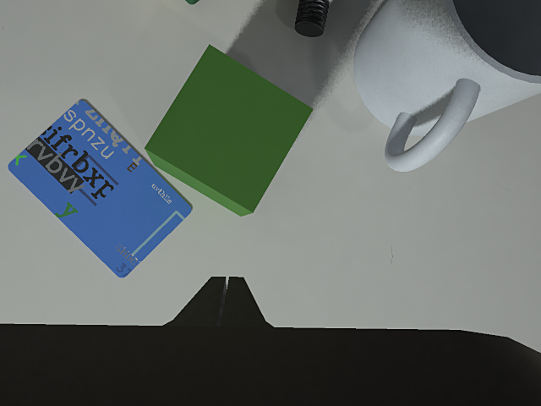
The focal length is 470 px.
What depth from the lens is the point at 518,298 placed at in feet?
0.952

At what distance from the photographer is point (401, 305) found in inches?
10.94

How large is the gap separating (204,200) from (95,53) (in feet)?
0.330

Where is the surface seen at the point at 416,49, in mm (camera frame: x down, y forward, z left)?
(-68, 211, -64)

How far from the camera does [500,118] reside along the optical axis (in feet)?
0.969

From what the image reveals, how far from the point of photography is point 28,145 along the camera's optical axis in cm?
25.0

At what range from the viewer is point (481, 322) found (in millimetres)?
285

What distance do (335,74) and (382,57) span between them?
0.043 meters

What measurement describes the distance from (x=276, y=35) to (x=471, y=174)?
14.3 cm

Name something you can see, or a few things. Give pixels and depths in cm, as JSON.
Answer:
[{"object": "mug", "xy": [445, 58], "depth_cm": 19.8}, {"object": "cube", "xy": [227, 132], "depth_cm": 21.1}, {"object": "card", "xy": [100, 189], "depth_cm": 25.4}]

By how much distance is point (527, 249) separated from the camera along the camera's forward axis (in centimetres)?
29.3

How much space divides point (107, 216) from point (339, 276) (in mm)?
133

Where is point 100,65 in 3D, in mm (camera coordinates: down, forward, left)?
(-76, 258, 94)

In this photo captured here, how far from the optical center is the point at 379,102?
267mm

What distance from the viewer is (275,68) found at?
27.4 cm
